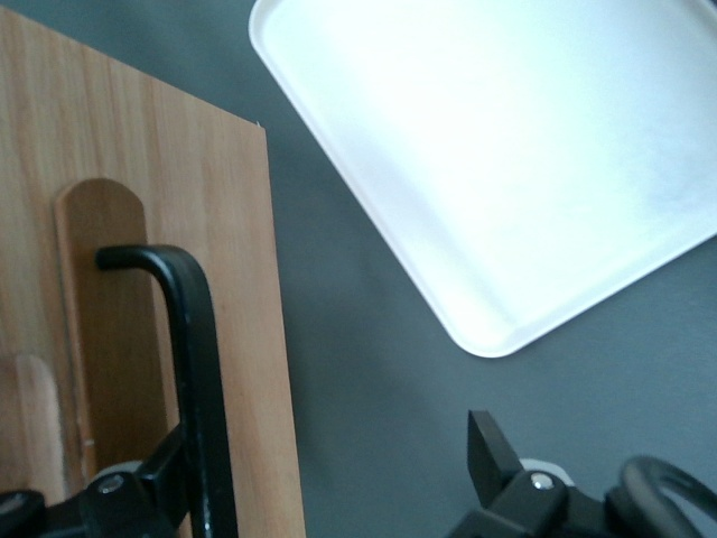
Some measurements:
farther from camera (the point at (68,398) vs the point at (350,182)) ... the point at (350,182)
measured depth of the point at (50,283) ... 124 millimeters
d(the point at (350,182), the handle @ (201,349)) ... 292 millimeters
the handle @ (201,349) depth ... 117 millimeters
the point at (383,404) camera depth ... 397 millimeters
